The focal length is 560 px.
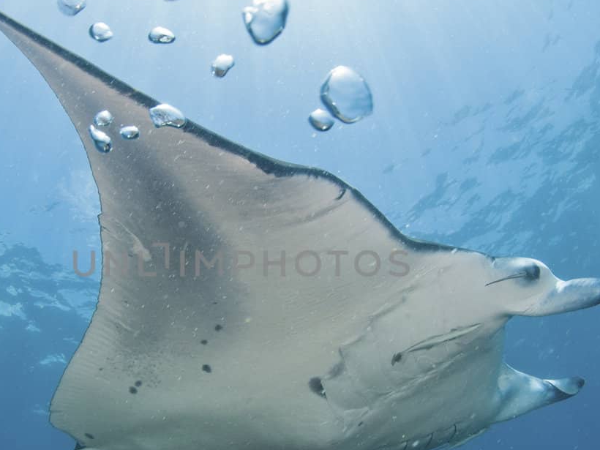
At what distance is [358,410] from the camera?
3241 millimetres

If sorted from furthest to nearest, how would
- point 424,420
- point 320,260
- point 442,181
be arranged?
point 442,181, point 424,420, point 320,260

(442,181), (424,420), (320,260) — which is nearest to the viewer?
(320,260)

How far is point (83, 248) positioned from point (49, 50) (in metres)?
14.8

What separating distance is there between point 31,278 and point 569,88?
646 inches

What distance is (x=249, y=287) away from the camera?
2761 millimetres

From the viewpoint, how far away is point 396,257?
8.58ft

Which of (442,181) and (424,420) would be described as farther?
(442,181)

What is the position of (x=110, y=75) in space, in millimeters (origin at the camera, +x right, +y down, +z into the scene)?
(-668, -521, 1922)

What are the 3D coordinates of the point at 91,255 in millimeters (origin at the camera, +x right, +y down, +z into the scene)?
(-6022, 893, 15368)

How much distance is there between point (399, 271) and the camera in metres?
2.71

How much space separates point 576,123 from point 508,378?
14170 mm

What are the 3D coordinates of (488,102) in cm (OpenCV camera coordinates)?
(458, -297, 1459)

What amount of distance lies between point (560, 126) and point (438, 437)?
1410 cm

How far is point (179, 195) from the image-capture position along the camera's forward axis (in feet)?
7.81

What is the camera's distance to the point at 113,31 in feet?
36.3

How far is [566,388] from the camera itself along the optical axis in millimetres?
3829

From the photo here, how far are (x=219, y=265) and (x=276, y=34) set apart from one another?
6.25 ft

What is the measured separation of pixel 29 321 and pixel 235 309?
19107 millimetres

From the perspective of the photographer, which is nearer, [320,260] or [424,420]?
[320,260]

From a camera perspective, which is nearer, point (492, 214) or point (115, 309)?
point (115, 309)

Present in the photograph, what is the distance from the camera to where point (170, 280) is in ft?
8.81

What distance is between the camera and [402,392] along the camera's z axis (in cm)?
323
